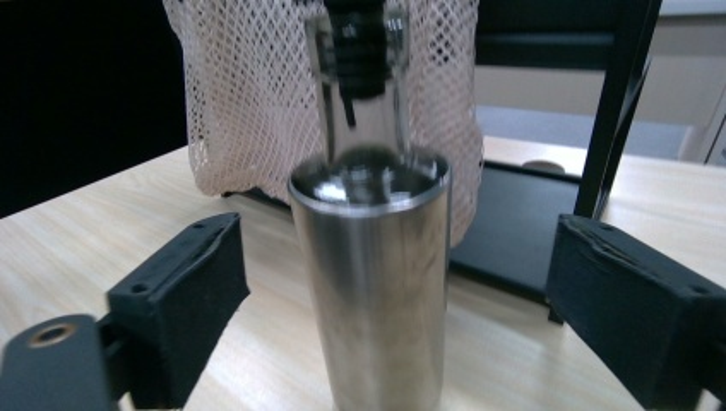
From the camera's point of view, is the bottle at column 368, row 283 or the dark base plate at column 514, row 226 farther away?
the dark base plate
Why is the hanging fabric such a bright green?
It isn't green; the hanging fabric is a pale pinkish white.
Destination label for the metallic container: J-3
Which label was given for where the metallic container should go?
The metallic container should go to J-3.
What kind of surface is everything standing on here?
A pale wood-grain tabletop.
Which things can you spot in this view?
I can see a clear-necked bottle with a shiny metallic body, a pale mesh hanging behind it, a black rack with a dark base, and black gripper fingers at the sides.
